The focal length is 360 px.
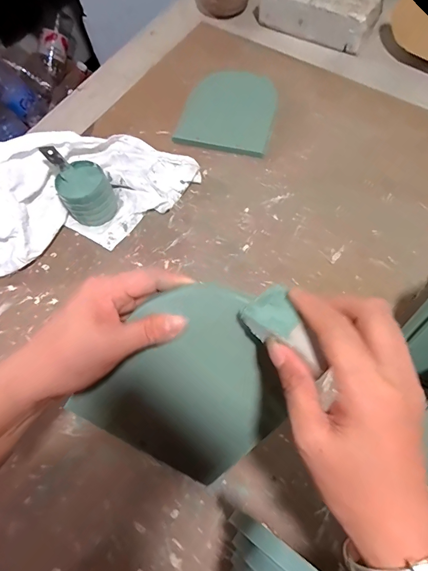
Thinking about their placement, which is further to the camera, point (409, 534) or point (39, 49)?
point (39, 49)

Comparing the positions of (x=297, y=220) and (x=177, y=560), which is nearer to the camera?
(x=177, y=560)

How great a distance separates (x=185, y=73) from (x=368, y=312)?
2.070 ft

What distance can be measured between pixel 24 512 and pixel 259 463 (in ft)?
0.83

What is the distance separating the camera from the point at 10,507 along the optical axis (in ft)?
1.26

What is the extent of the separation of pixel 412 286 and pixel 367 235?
92 mm

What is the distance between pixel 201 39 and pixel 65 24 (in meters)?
0.96

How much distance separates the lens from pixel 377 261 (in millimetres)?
480

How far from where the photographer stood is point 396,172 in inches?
21.26

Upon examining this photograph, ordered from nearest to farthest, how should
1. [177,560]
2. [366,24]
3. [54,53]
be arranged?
[177,560] < [366,24] < [54,53]

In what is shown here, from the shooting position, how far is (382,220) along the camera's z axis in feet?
1.66

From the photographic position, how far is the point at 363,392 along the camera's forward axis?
0.566 feet

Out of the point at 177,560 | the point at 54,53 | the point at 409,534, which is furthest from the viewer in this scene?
the point at 54,53

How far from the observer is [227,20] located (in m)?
0.72

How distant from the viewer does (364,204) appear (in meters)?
0.52

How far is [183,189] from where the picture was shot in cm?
54.1

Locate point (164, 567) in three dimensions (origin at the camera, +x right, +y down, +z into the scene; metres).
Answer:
(-0.049, 0.281, 0.350)

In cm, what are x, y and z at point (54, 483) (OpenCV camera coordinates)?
(-17.3, 21.6, 39.2)

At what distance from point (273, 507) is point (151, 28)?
2.724 ft

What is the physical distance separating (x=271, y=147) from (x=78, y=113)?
1.202 feet

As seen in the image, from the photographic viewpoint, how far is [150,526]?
0.37 m

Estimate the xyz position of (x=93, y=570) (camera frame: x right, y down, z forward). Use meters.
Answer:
(-0.119, 0.284, 0.354)

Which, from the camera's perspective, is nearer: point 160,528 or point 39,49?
point 160,528
